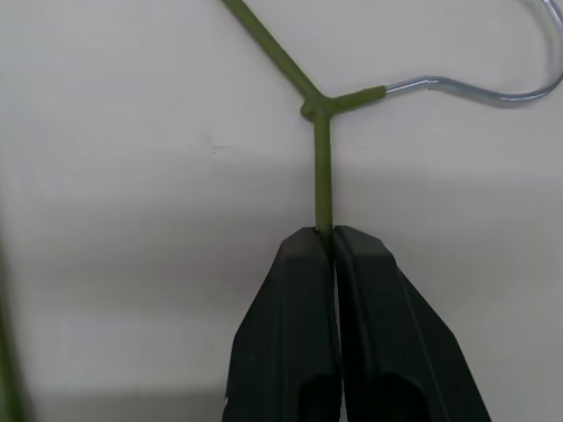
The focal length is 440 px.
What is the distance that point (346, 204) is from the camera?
0.106 meters

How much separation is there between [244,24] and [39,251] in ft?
0.241

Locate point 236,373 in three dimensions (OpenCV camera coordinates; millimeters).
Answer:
(-6, 23, 62)

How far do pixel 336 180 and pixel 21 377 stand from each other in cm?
8.0

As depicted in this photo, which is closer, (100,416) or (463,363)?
(463,363)

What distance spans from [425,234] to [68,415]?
3.49 inches

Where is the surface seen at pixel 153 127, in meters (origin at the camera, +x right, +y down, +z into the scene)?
(-0.030, -0.020, 0.103)

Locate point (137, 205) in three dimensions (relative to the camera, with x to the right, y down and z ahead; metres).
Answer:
(-0.033, -0.001, 0.100)

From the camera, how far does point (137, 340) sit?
94 mm

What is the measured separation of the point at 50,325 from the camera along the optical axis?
0.301 ft

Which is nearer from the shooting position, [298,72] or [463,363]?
[463,363]

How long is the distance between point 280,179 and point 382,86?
3.8 centimetres

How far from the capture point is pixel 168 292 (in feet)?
0.319

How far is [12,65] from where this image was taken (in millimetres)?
101

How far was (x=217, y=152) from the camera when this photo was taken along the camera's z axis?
0.348 feet

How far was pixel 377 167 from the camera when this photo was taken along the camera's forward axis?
0.360 ft

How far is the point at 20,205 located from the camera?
0.095 meters

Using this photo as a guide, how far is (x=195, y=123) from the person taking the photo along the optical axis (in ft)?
0.350

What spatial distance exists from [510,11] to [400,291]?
0.346 ft

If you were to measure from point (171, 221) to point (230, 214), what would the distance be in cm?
1.3
